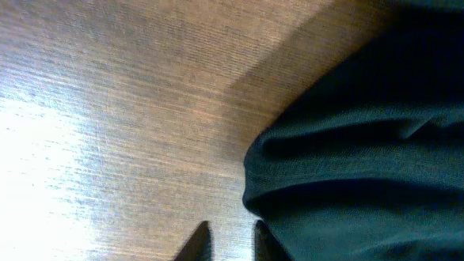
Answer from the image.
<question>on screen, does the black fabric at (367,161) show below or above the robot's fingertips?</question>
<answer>above</answer>
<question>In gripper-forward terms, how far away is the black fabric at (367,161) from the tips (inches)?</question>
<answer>1.3 inches</answer>
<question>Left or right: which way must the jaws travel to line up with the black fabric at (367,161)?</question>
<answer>right</answer>
